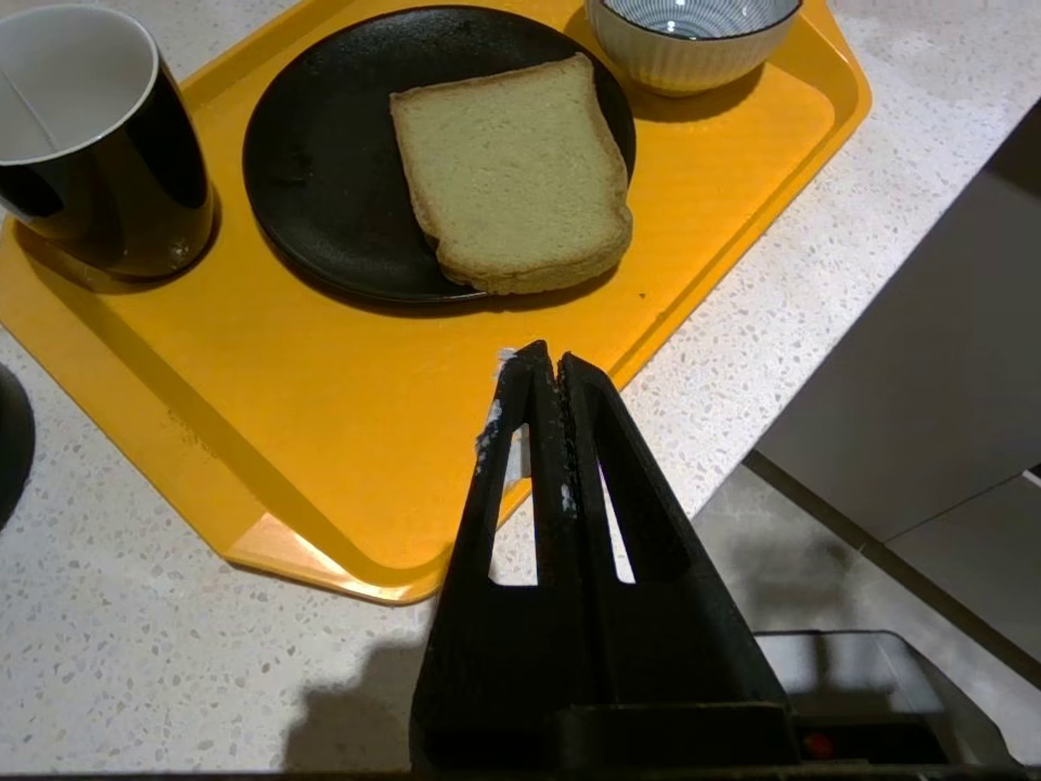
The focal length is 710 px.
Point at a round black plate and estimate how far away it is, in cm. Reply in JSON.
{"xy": [321, 158], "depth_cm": 37.2}
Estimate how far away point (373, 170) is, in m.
0.369
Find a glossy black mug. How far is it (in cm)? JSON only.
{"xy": [56, 117], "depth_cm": 32.0}
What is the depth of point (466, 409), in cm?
31.8
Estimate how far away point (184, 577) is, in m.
0.290
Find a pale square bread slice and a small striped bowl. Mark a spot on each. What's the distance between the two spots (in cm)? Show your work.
Pale square bread slice: at (504, 139), depth ~ 35.6 cm
Small striped bowl: at (688, 45), depth ~ 33.8 cm
Gap across the image ~ 9.6 cm
Depth gap = 35.6 - 33.8 = 1.8 cm
Straight-line distance = sqrt(gap across the image**2 + depth gap**2) = sqrt(9.6**2 + 1.8**2) = 9.8 cm
